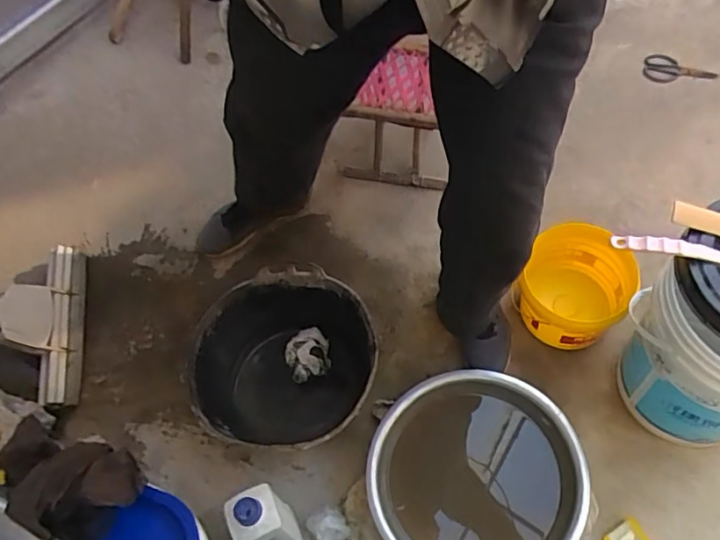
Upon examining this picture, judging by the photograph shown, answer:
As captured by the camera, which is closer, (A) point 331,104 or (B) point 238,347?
(A) point 331,104

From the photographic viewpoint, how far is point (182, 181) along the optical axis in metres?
1.554

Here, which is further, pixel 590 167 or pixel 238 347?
pixel 590 167

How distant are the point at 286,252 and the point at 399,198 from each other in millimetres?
321

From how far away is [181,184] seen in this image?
1544mm

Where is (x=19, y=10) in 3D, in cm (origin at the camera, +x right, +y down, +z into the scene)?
(-83.0, -63.7, 145.9)

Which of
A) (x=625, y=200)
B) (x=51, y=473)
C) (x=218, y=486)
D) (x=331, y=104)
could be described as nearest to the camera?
(x=51, y=473)

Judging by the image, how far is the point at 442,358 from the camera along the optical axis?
125.8cm

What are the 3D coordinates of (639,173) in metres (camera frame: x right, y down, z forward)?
(0.744, -0.256, 1.441)

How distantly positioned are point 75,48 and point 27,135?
0.891 feet

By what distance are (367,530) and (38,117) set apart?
1318 millimetres

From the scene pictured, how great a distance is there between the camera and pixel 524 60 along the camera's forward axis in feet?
2.021

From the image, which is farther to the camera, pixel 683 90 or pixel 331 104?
pixel 683 90

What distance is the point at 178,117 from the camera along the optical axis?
63.71 inches

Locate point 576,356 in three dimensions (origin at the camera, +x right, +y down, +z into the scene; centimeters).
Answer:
(47.3, 19.0, 118.5)

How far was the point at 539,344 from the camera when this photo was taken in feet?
3.929

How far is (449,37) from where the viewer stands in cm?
60.7

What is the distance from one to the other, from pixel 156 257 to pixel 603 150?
1208 mm

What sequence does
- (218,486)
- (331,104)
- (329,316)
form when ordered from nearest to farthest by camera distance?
(331,104)
(218,486)
(329,316)

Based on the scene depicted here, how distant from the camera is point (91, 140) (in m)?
1.539

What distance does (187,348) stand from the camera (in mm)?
1328

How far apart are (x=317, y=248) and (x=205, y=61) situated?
67.8cm

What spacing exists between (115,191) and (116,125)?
0.201 m
